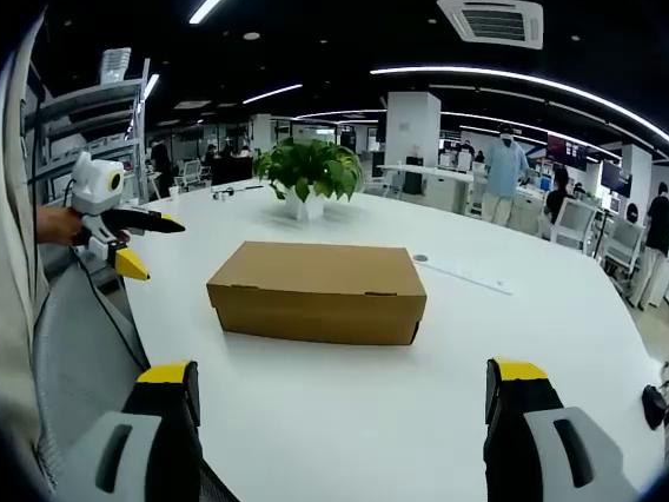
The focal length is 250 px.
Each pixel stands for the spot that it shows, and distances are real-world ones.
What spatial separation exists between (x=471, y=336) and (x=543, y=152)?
6920mm

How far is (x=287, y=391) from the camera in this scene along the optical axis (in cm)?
26.1

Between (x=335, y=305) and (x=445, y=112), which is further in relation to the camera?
(x=445, y=112)

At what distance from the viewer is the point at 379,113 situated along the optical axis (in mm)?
5401

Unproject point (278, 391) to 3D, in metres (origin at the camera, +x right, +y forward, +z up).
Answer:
(-0.069, 0.260, -0.169)

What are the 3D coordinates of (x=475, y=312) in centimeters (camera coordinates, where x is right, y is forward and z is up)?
(25.8, 39.5, -11.3)

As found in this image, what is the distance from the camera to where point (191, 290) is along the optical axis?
45.1 cm

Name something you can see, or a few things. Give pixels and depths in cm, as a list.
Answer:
- brown shoe box (317, 290): 30.6 cm

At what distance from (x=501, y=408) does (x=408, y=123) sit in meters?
6.112

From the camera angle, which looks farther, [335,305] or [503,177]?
[503,177]

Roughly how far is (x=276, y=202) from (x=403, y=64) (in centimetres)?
395.3

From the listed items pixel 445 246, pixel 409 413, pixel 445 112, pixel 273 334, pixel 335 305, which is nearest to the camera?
pixel 409 413

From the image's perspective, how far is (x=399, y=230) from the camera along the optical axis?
2.602 feet

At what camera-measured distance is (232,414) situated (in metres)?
0.222

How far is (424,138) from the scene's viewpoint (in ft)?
16.494

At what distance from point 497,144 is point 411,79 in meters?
3.304

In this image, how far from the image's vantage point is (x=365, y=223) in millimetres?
859

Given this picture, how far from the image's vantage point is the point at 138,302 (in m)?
0.393
